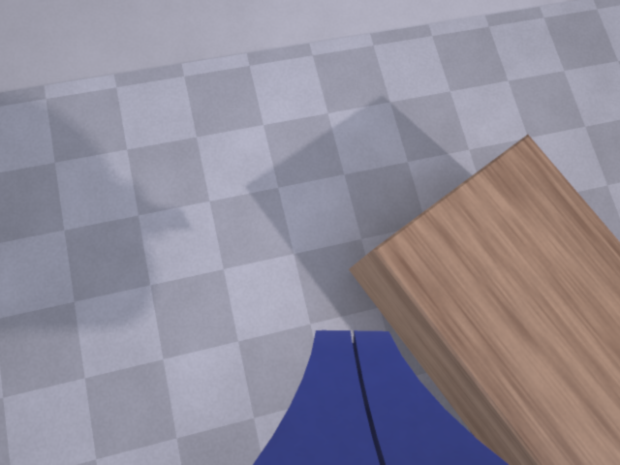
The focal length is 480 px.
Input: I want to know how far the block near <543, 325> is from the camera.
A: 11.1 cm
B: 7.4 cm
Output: A
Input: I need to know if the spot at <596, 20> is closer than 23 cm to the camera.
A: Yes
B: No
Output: A
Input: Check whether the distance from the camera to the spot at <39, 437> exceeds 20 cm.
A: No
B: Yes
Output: A
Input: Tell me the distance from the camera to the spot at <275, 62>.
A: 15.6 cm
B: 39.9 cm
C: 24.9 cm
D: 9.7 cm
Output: A
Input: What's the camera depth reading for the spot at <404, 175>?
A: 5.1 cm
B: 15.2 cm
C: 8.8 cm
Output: B
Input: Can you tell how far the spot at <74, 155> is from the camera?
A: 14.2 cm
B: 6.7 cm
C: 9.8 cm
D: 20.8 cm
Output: A
